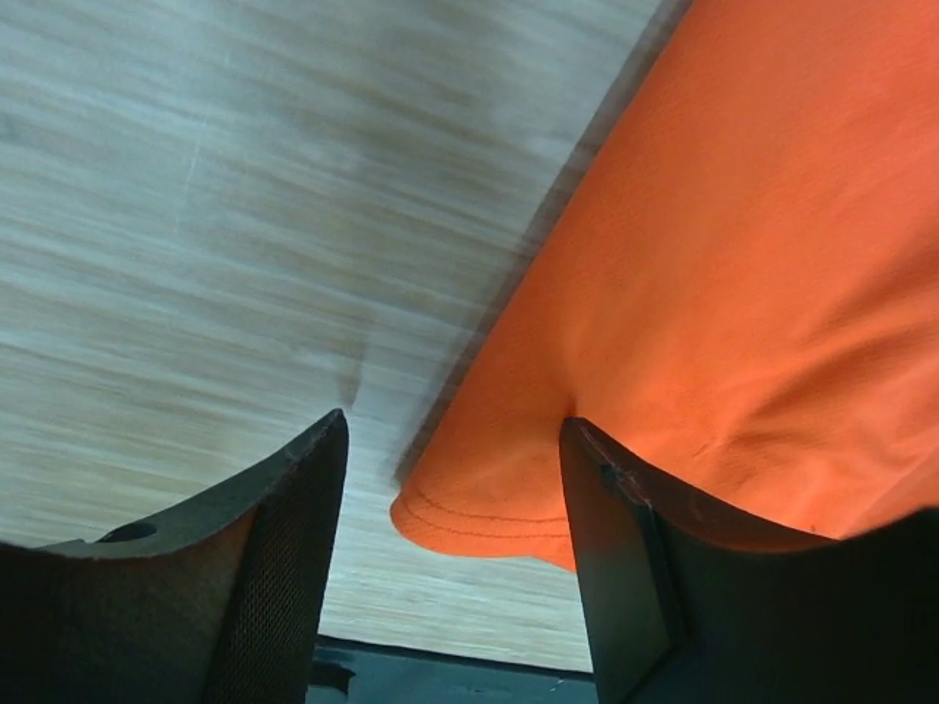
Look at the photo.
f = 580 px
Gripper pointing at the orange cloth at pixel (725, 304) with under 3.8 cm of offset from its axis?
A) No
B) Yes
A) No
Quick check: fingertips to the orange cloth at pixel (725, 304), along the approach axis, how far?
1.9 cm.
